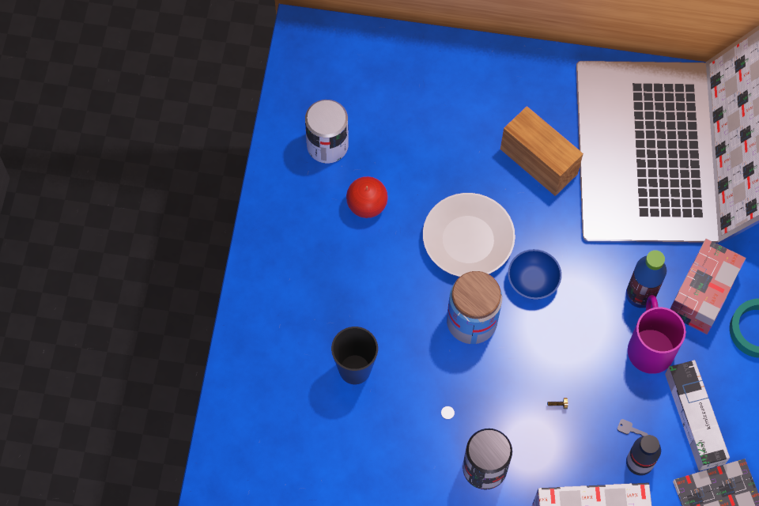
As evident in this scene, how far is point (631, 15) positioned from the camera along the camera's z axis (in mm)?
3009

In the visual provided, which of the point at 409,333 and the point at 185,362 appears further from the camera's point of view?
the point at 185,362

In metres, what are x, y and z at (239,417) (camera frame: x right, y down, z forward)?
(-0.234, 0.274, 2.822)

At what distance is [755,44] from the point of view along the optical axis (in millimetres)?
2952

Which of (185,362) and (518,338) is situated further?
(185,362)

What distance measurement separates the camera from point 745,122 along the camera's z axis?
293.4cm

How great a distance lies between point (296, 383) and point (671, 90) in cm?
86.6

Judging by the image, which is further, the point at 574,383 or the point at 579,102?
the point at 579,102

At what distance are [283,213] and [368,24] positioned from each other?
0.410 meters

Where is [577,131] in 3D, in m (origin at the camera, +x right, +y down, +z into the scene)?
(0.355, -0.218, 3.033)

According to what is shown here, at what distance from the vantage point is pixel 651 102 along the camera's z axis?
3.043 metres

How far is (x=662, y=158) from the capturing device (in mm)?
3001

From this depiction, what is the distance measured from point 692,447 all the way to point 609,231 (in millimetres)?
407

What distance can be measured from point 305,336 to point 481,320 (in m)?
0.313

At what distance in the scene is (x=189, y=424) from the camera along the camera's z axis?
138.26 inches

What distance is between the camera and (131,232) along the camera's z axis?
12.064 ft

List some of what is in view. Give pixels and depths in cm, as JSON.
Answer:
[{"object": "cup", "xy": [354, 353], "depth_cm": 285.6}, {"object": "bottle", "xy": [646, 278], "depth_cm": 279.6}]

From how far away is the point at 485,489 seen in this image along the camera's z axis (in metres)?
2.770
